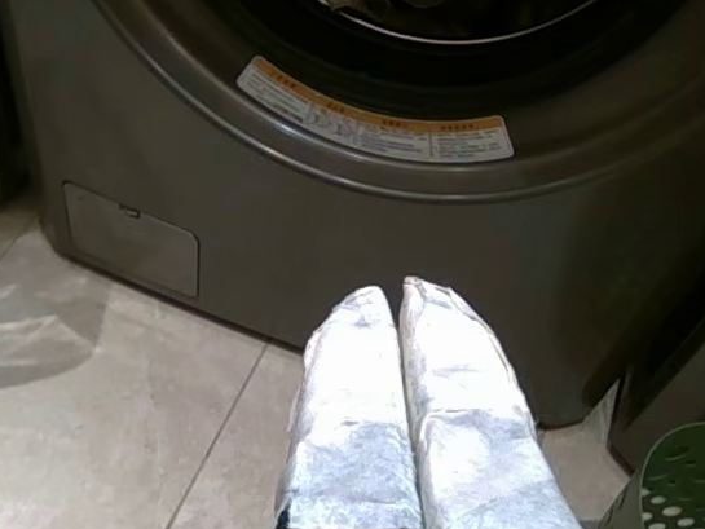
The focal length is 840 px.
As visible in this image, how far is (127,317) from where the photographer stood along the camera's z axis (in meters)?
1.009

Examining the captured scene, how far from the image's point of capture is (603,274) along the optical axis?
75.7 cm

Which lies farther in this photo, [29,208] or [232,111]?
[29,208]

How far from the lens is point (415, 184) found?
739mm

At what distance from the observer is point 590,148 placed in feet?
2.211

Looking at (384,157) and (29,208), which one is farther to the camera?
(29,208)

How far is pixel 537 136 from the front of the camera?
70.1cm

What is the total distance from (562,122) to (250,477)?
49.2 centimetres

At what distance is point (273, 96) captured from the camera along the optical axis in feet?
2.496

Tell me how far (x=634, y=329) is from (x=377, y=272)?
255 mm

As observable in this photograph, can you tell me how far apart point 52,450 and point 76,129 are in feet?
1.119

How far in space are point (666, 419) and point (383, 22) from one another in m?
0.499

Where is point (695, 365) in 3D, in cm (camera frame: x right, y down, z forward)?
(32.8, 9.8, 80.6)

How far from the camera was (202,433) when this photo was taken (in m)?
0.924

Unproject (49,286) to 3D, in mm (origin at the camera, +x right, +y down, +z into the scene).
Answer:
(-376, 28, 1023)

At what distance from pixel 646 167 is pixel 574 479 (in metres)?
0.447

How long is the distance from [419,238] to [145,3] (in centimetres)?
31.5

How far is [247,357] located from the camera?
3.282 ft

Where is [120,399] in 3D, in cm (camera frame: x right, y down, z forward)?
(-26.5, 15.4, 93.5)

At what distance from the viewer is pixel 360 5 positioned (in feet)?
2.619
